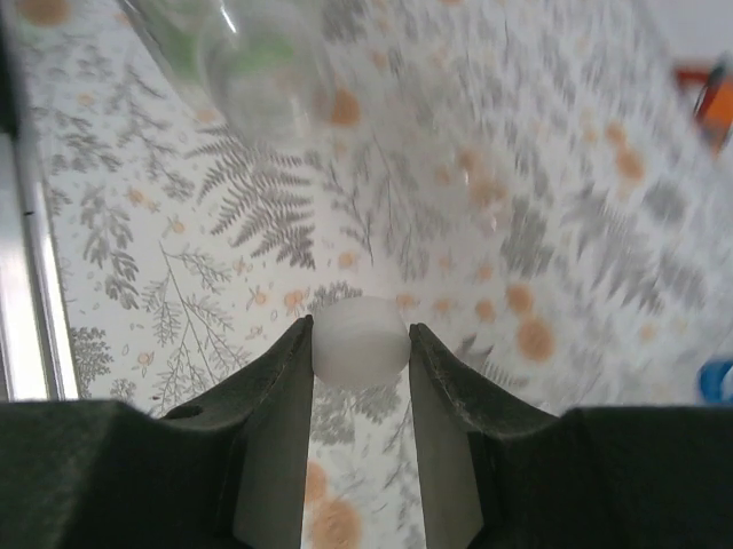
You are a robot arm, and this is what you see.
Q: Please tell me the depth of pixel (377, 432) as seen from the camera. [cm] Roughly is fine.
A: Approx. 36 cm.
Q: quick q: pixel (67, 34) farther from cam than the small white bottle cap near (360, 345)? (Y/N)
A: Y.
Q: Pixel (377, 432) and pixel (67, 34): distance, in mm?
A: Approx. 432 mm.
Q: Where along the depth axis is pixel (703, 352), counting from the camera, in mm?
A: Approx. 468 mm.
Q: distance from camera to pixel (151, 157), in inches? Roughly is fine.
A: Approx. 15 in.
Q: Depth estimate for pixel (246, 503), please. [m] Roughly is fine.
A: Approx. 0.07 m.
